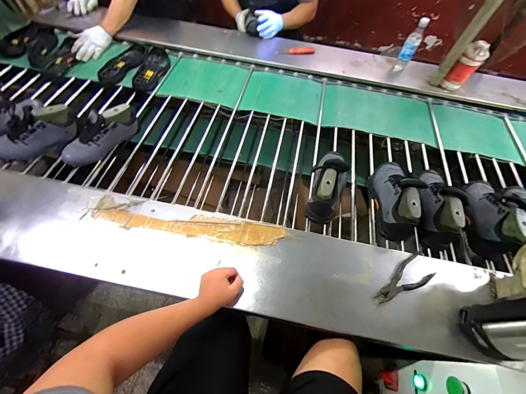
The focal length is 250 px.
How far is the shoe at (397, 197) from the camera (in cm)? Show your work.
Edge pixels: (395, 163), (395, 242)
Real size parallel to the image plane ≈ 25.5 cm
Apparent size = 242 − 163 = 79 px
Distance from the camera = focal length × real size / apparent size = 250 × 25.5 / 79 = 80.7 cm
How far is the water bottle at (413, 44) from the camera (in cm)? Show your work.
Edge pixels: (426, 17), (396, 71)
Real size parallel to the image plane ≈ 29.7 cm
Apparent size = √((426 − 396)² + (71 − 17)²) = 62 px
Distance from the camera = focal length × real size / apparent size = 250 × 29.7 / 62 = 119.8 cm
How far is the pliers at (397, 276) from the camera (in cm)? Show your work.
Edge pixels: (374, 296), (416, 257)
Real size parallel to the image plane ≈ 15.1 cm
Apparent size = √((416 − 374)² + (296 − 257)²) = 57 px
Distance from the camera = focal length × real size / apparent size = 250 × 15.1 / 57 = 66.2 cm
